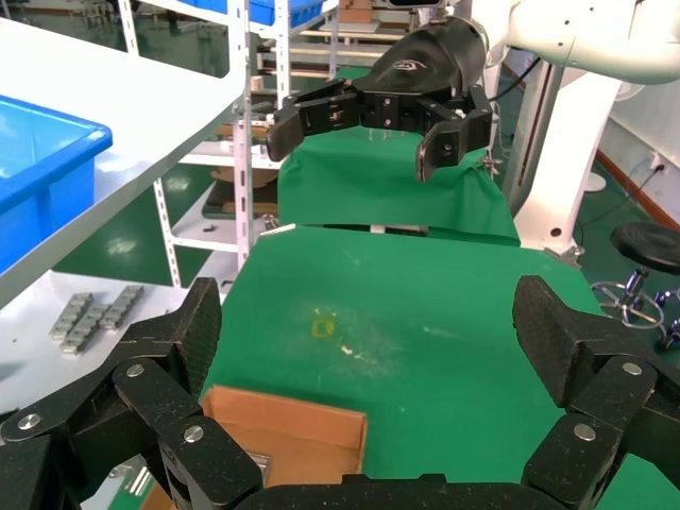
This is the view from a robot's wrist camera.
**Which is closer to where the photo was taken from, the point at x=657, y=128 or the point at x=16, y=451?
A) the point at x=657, y=128
B) the point at x=16, y=451**
B) the point at x=16, y=451

**At what distance from the camera does the point at x=362, y=184 appear?
A) 0.43 m
B) 0.76 m
C) 1.34 m**
C) 1.34 m

**Compare the depth of the point at x=627, y=131 and the point at x=242, y=349; which is closer to the camera?
A) the point at x=242, y=349
B) the point at x=627, y=131**
A) the point at x=242, y=349

**Depth to the point at x=223, y=258, please.
A) 1.16 m
B) 1.93 m
C) 0.69 m**
B) 1.93 m

**How much distance lies between the point at x=242, y=349 and the point at x=657, y=128, point to point?
A) 5.11 m
B) 3.12 m**
B) 3.12 m

**Along the viewing direction, how far away is the point at x=582, y=52?
A) 0.26 m
B) 0.13 m
C) 0.06 m
D) 0.52 m**
D) 0.52 m

**If you stretched a string from the point at x=223, y=258 straight to the point at x=627, y=131, how long would it be?
A) 1.53 m
B) 2.81 m**
B) 2.81 m

